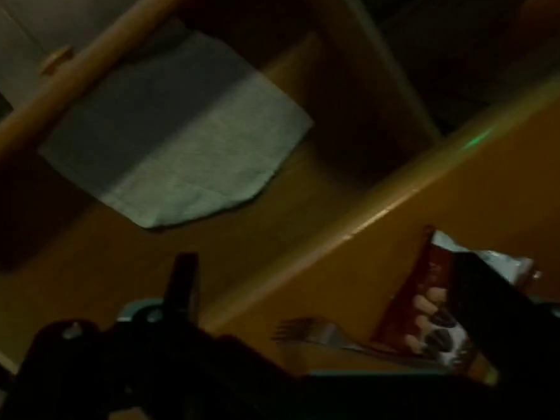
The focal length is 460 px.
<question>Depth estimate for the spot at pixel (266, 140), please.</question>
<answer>I'd estimate 55.8 cm.</answer>
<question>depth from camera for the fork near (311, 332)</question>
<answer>I'd estimate 36.1 cm.</answer>
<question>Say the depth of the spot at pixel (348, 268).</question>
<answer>Somewhere near 35.0 cm.</answer>
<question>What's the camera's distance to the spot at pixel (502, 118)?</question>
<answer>34.0 cm from the camera.</answer>
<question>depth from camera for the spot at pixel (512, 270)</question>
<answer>It's 33.8 cm away.</answer>
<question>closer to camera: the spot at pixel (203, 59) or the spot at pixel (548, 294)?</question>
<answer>The spot at pixel (548, 294).</answer>
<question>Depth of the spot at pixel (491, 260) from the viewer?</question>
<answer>About 34.4 cm from the camera.</answer>
